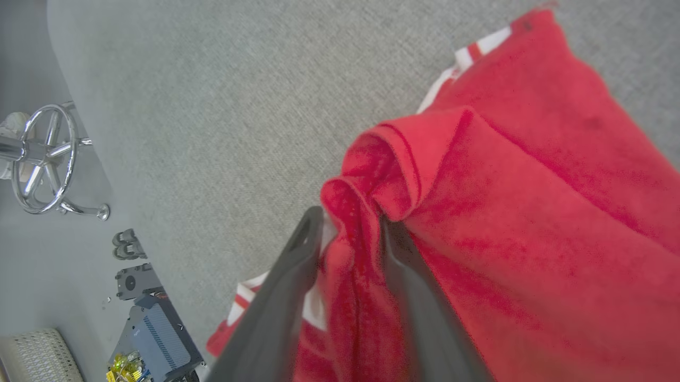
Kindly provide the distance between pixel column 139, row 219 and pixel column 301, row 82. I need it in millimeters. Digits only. 151
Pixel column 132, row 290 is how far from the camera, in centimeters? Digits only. 39.2
